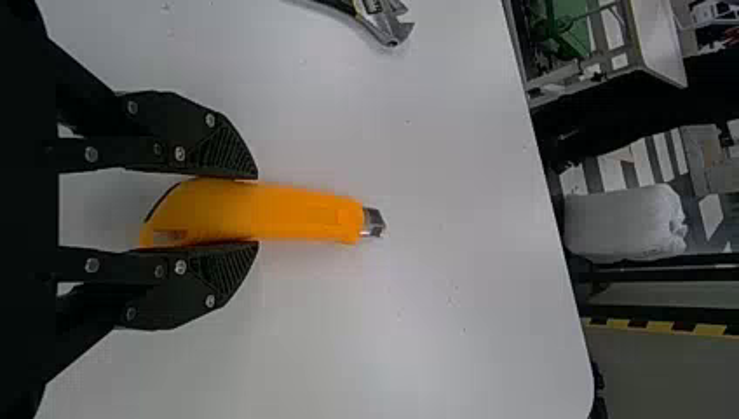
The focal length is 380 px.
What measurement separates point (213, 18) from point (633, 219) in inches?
87.50

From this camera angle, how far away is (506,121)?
0.42 meters

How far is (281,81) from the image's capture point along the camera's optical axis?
23.8 cm

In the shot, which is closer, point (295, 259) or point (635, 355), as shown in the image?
point (295, 259)

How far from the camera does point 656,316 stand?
1.93 meters

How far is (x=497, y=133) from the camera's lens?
39.9 centimetres

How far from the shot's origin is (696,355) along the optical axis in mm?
1802

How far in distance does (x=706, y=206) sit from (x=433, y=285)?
23.211 ft

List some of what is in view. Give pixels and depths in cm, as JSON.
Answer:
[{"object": "orange knife", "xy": [300, 212], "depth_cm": 21.1}]

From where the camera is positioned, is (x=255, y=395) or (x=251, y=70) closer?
(x=255, y=395)

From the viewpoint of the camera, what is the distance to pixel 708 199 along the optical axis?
5608 mm

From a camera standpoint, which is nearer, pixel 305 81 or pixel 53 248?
pixel 53 248

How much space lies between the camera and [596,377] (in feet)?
6.78

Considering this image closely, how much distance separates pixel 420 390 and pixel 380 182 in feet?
0.51

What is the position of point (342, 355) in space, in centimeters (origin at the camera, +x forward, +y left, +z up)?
(23.5, 2.0, -9.2)

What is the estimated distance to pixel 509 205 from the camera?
39.5cm

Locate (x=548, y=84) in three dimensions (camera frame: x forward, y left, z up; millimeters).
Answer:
(1320, -606, 432)

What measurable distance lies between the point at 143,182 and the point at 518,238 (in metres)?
0.34
